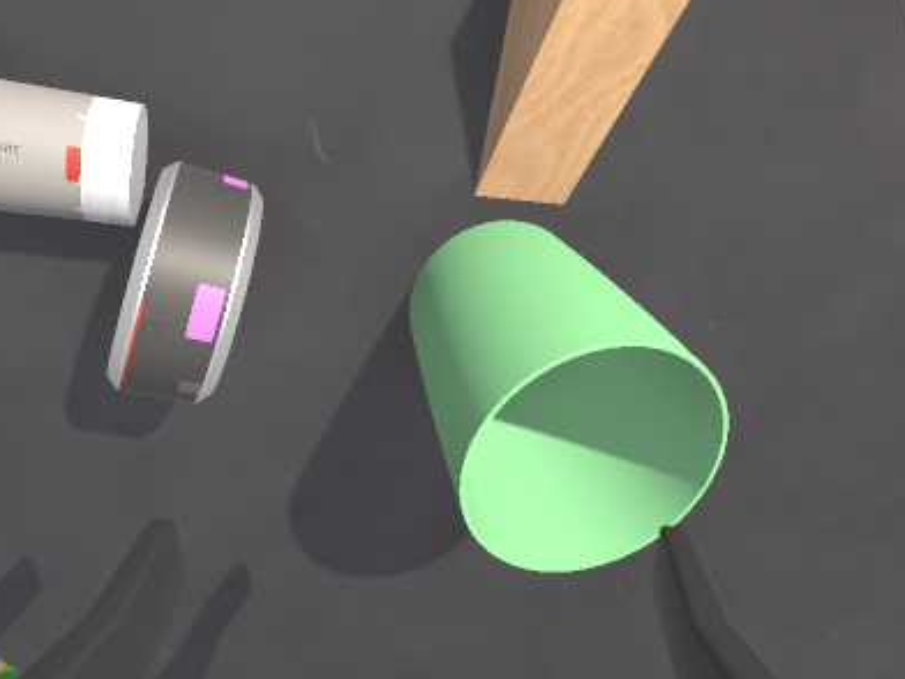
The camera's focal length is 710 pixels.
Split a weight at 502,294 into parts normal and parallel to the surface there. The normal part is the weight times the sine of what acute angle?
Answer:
2°
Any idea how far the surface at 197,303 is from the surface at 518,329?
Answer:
11 centimetres
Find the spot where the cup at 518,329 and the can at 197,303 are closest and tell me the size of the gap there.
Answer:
8 centimetres
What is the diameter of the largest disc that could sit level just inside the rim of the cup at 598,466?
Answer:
10 centimetres
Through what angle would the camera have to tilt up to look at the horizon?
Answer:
57°
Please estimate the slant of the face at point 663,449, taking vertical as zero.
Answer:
1°
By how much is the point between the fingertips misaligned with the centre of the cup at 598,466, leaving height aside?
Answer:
9 centimetres
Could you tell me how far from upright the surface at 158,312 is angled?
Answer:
80°
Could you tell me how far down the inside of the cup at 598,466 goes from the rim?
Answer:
12 centimetres
